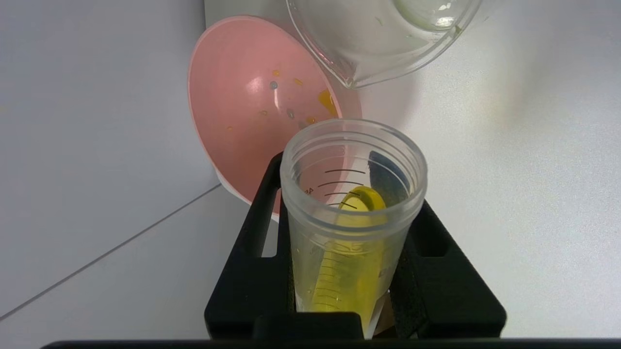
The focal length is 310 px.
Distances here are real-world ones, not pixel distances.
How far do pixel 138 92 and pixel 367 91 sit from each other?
0.679 ft

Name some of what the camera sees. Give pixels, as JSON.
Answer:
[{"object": "beaker", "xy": [383, 43]}]

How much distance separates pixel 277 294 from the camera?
68mm

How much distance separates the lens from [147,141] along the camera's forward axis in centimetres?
31.5

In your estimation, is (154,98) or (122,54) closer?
(122,54)

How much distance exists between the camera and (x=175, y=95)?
321 mm

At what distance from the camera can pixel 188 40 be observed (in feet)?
1.01

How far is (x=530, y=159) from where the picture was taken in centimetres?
20.3

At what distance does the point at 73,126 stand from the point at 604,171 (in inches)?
14.72

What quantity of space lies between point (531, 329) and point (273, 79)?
0.30m

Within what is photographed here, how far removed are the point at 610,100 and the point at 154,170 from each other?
1.222 ft

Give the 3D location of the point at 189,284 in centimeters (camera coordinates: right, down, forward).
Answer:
(-18.4, 17.7, 48.8)

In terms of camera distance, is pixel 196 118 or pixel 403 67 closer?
pixel 403 67

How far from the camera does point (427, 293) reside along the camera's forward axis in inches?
2.70

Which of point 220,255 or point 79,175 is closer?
point 79,175

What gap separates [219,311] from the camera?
0.07 meters

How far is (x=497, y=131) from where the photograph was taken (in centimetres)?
20.7

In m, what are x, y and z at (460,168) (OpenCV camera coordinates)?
(0.114, -0.002, 0.232)
